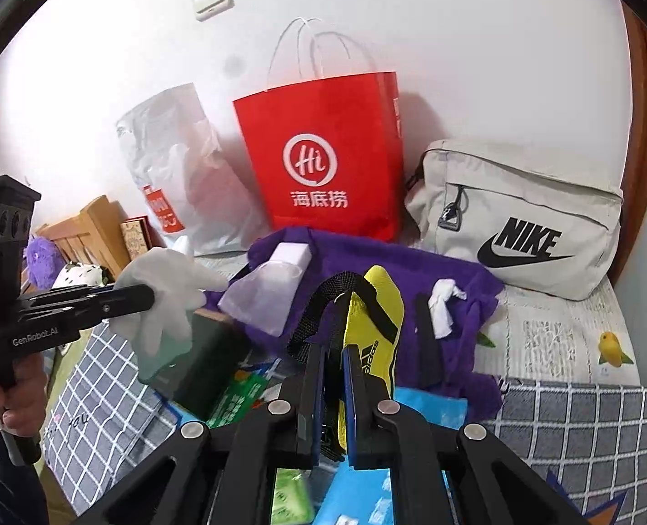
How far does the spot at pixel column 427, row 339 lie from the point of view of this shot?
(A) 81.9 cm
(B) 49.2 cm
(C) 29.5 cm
C
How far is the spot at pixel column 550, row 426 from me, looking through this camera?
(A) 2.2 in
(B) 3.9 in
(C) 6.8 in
C
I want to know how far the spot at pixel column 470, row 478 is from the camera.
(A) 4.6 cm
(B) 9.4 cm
A
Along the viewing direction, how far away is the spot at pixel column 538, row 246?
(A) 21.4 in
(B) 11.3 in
B
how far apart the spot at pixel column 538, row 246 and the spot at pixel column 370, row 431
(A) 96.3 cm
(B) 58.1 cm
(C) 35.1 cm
C
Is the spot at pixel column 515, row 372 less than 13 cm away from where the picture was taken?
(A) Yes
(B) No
B
